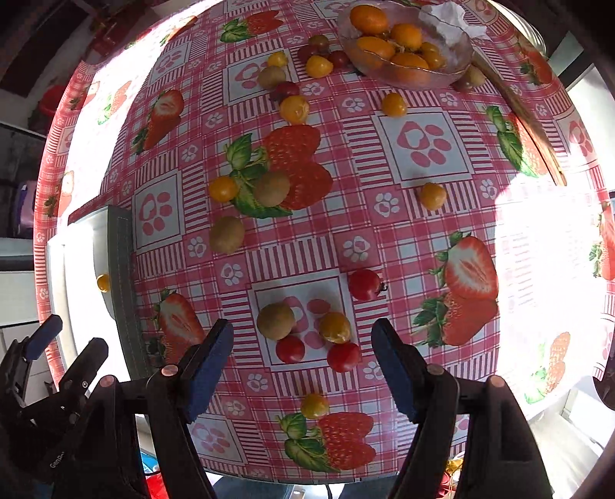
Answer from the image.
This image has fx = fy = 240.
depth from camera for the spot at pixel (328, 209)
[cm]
16.9 cm

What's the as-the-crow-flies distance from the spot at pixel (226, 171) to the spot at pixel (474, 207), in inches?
8.1 in

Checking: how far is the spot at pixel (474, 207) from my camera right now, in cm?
14.8 cm

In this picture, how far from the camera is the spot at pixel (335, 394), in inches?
6.6 in

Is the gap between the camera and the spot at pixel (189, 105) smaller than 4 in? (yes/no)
no

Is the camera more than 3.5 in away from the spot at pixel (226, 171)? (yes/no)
yes

